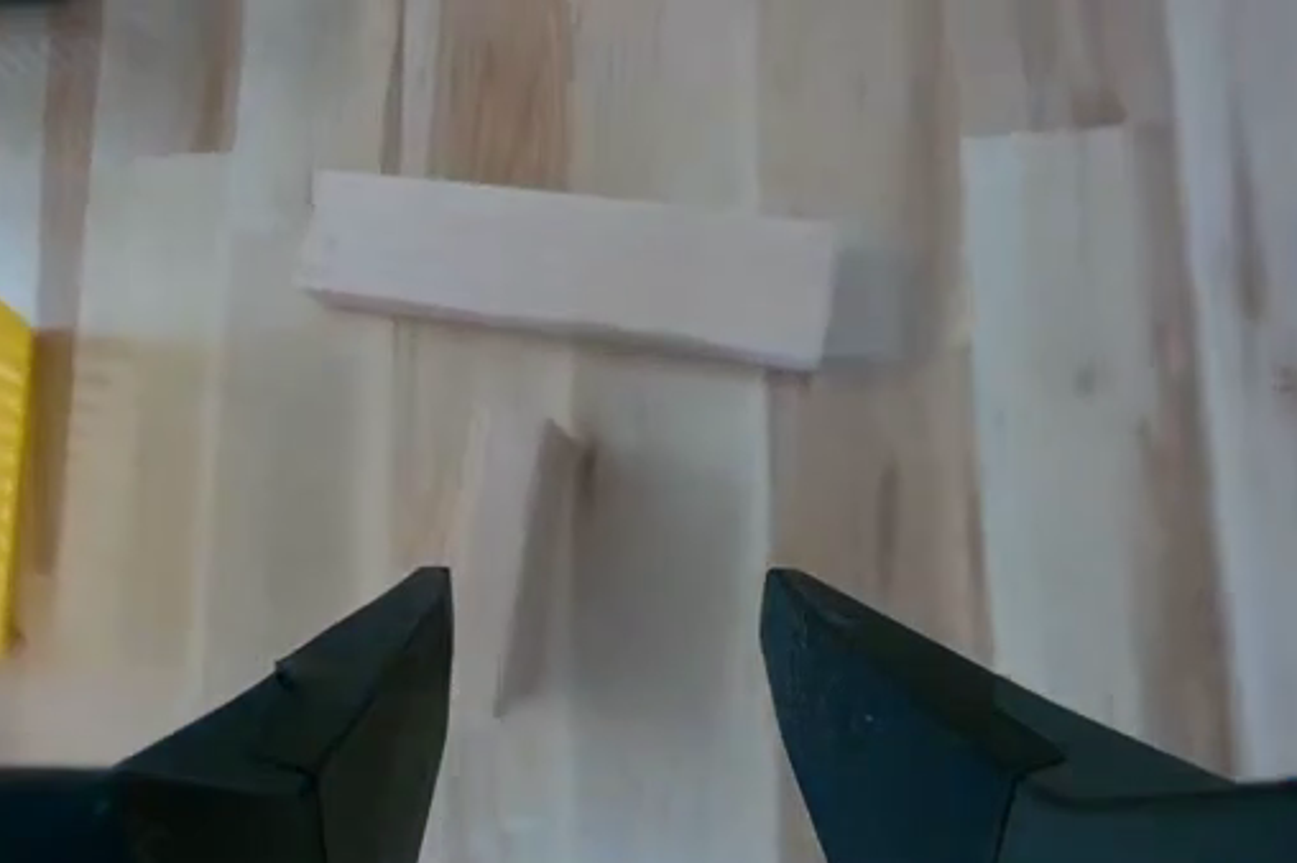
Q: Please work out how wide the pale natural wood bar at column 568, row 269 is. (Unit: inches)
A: 1.2 in
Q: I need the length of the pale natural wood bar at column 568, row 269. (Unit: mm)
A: Around 120 mm long.
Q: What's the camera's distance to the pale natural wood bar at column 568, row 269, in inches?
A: Roughly 7.3 in.
